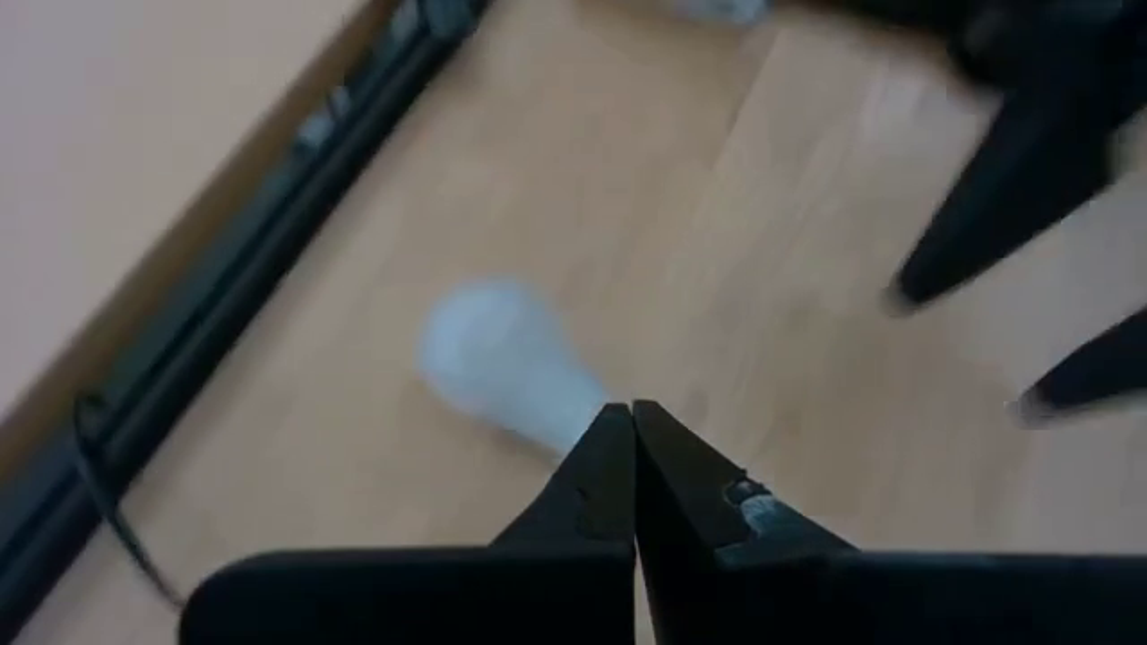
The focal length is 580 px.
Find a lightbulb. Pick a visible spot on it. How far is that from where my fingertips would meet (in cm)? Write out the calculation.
Where the fingertips would meet: pixel (631, 429), depth ~ 11.0 cm
Lightbulb: pixel (502, 366), depth ~ 25.5 cm
Forward = object depth - fingertip depth = 25.5 - 11.0 = 14.5 cm
Right of the fingertips ~ -4.3 cm
Down from the fingertips ~ -0.2 cm
Total distance = sqrt(forward**2 + right**2 + down**2) = sqrt(14.5**2 + (-4.3)**2 + (-0.2)**2) = 15.1 cm
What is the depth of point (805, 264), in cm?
26.9
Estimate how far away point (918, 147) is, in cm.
29.0
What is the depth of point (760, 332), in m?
0.258
